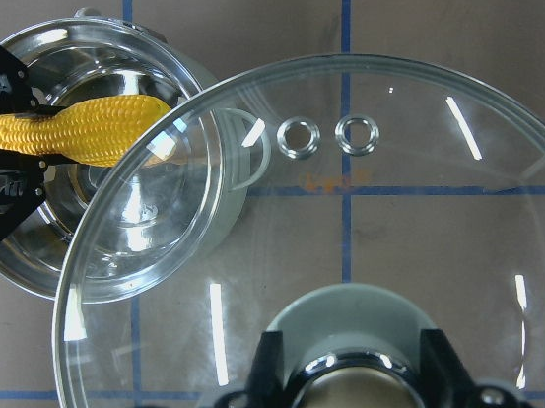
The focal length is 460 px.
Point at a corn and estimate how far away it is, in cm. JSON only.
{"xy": [96, 130], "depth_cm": 33.5}
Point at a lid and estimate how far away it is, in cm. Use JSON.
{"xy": [506, 241], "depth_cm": 49.9}
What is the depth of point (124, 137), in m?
0.336
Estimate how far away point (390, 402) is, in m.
0.127
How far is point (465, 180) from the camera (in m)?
0.494
